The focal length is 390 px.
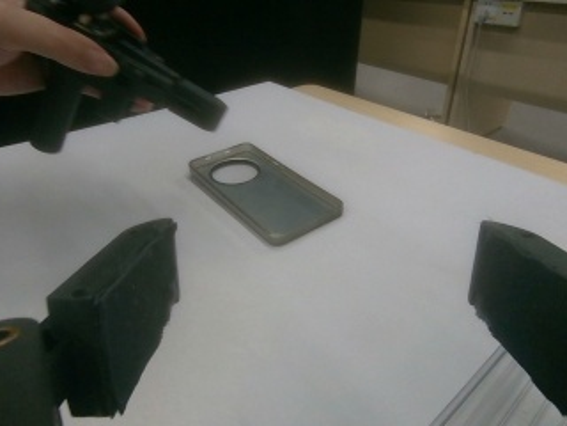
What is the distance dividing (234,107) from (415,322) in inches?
16.79

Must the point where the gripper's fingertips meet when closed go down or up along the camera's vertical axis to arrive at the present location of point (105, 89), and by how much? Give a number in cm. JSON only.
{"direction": "up", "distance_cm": 8.8}

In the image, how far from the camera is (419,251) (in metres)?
0.295

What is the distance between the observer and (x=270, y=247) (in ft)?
1.005

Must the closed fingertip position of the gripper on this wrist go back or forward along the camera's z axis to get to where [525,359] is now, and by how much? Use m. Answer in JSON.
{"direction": "back", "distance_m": 0.035}

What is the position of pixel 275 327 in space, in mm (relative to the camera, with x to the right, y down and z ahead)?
(-5, 72, 241)

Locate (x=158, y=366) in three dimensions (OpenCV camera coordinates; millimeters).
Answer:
(-72, 88, 221)

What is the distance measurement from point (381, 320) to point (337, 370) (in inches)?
1.84

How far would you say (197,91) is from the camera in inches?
10.86

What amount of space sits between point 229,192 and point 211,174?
1.73 inches

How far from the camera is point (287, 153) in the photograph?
443 mm

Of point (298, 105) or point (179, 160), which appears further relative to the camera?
point (298, 105)

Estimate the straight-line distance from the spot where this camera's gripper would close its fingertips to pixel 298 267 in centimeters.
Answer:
17.6

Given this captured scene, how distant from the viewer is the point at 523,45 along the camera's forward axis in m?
1.460

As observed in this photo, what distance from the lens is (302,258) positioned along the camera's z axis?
294 millimetres

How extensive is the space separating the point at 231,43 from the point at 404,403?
123.8cm

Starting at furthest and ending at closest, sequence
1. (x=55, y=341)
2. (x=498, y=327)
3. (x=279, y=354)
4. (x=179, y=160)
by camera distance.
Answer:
1. (x=179, y=160)
2. (x=279, y=354)
3. (x=498, y=327)
4. (x=55, y=341)

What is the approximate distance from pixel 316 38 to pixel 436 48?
2.213ft

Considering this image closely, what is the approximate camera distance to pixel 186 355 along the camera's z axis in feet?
0.742

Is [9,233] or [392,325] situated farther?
[9,233]

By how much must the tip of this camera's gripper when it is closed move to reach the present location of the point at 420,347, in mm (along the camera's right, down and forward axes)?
(70, 70, 112)

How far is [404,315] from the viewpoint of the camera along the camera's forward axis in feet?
0.802

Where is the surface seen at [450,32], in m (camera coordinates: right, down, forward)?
(0.724, -0.778, 1.645)

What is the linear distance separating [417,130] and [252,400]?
447mm

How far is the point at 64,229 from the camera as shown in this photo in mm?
333

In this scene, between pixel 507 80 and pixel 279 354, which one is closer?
pixel 279 354

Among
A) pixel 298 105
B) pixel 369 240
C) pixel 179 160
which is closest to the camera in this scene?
pixel 369 240
